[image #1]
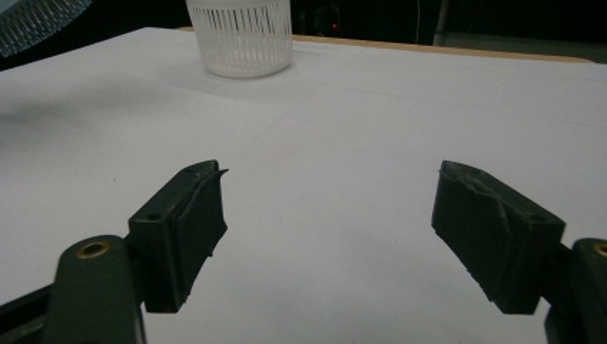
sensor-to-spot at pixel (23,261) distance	7 inches
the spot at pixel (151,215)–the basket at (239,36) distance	13 inches
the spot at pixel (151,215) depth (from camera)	3 inches
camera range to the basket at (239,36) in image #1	14 inches
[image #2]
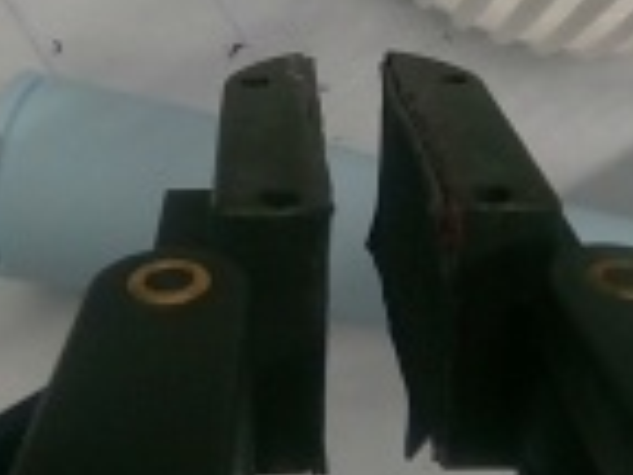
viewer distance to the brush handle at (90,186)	5 inches
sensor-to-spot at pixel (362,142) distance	6 inches
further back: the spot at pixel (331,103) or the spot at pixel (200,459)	the spot at pixel (331,103)
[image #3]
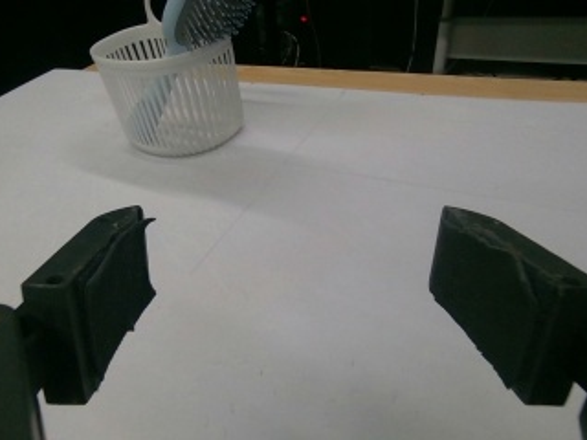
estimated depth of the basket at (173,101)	13 inches
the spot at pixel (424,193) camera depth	12 inches
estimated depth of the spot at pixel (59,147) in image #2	5 inches
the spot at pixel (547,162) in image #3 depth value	12 inches
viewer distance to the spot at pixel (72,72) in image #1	18 inches
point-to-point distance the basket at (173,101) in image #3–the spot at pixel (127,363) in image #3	8 inches
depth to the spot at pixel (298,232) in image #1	7 inches
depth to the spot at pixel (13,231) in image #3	12 inches
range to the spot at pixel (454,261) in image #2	3 inches
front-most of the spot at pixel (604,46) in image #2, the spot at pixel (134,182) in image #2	the spot at pixel (134,182) in image #2
